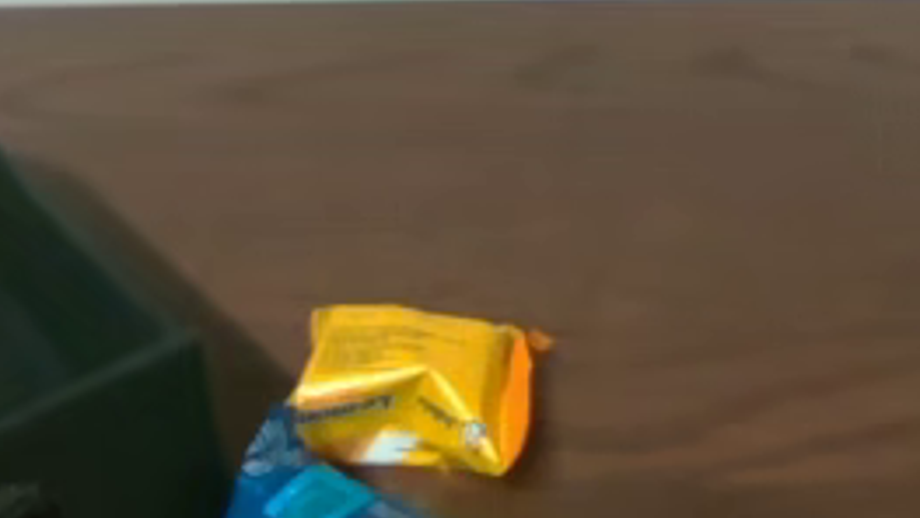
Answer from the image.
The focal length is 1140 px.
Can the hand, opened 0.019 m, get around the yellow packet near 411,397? nope
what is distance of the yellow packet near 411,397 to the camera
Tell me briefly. I'd estimate 0.308 m.
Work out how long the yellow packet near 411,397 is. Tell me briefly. 0.062 m.
